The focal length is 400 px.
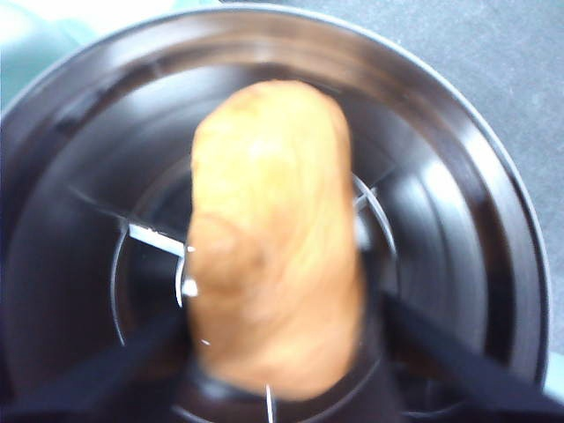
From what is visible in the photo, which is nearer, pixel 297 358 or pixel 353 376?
pixel 297 358

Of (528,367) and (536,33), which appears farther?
(536,33)

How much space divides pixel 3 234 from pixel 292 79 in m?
0.091

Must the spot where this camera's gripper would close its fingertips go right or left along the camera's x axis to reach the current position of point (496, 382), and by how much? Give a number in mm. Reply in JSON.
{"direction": "right", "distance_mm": 37}

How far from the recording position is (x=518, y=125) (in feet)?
0.835

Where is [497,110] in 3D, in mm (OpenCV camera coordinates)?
(133, -64, 254)

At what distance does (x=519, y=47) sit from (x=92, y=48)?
0.866 feet

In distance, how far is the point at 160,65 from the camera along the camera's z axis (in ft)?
0.348

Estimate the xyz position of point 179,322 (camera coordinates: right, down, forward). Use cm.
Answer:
(-2.8, 2.9, 10.3)

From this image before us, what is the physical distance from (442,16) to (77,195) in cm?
24.2

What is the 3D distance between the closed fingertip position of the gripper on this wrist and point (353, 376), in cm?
4.2

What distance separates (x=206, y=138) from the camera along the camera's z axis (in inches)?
4.11

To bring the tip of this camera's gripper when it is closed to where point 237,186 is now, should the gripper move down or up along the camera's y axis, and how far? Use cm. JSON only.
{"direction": "up", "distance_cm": 3.6}

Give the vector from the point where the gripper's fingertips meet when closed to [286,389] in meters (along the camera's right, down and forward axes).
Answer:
(-0.002, 0.014, -0.026)

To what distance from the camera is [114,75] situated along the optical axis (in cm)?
10.3

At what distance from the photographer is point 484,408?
0.069m

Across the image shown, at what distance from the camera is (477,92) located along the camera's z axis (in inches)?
10.02

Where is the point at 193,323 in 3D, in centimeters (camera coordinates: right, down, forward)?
(-2.4, 2.8, 9.8)

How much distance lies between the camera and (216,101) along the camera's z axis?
0.119 metres

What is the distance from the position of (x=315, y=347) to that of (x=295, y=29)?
3.21 inches

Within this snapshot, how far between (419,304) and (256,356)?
0.197ft

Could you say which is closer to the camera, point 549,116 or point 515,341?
point 515,341

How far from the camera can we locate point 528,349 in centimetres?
10.1

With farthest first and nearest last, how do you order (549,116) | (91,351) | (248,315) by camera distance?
1. (549,116)
2. (91,351)
3. (248,315)

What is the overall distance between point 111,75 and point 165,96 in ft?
0.053

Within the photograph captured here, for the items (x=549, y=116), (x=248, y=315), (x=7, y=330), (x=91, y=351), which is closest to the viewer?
(x=248, y=315)

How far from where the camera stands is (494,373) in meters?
0.077
